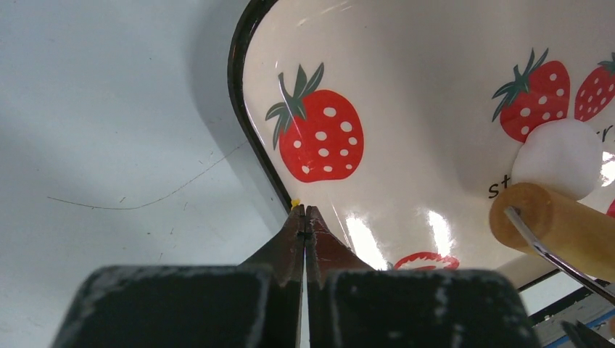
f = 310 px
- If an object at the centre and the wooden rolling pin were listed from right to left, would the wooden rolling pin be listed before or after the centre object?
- before
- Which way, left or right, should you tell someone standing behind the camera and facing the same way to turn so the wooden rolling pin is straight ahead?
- right
